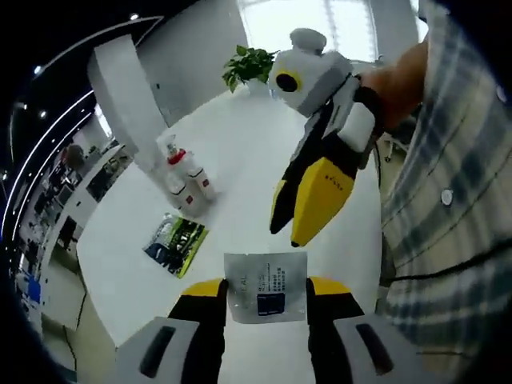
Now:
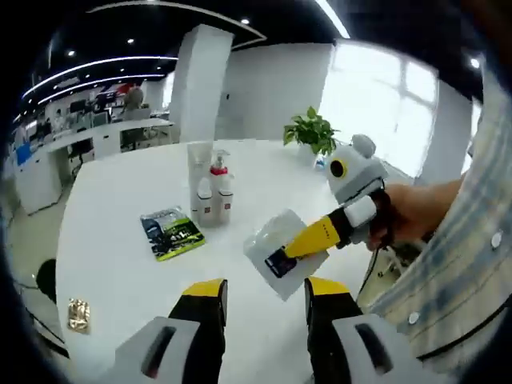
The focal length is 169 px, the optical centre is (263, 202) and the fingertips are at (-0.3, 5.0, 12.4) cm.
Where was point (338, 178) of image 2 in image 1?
[293, 92]
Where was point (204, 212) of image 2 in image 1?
[188, 203]
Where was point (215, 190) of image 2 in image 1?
[184, 176]
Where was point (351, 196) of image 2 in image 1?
[322, 105]
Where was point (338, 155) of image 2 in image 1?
[279, 67]
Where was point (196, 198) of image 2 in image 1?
[173, 197]
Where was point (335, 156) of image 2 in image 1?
[277, 69]
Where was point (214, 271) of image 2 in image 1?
[231, 251]
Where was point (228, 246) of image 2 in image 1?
[231, 216]
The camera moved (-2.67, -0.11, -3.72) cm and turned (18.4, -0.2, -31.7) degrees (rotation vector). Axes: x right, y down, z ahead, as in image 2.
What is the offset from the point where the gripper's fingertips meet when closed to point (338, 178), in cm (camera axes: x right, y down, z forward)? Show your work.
Same point in image 1: (293, 92)
Lens distortion: too large to triangulate
Depth ≈ 20.4 cm
Right of the camera ≈ 9.7 cm
Down from the camera ≈ -3.2 cm
From the fingertips = (right, down, depth) - fingertips = (9.7, -3.2, 20.4) - (-0.3, 5.0, 12.4) = (10.0, -8.2, 8.0) cm
Between the fingers? no
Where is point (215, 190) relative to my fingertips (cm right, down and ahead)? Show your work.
Same point in image 1: (184, 176)
Lens distortion: too large to triangulate
Depth ≈ 35.6 cm
Right of the camera ≈ -10.4 cm
Down from the camera ≈ -2.8 cm
From the fingertips = (right, down, depth) - fingertips = (-10.4, -2.8, 35.6) - (-0.3, 5.0, 12.4) = (-10.1, -7.8, 23.2) cm
Between the fingers? no
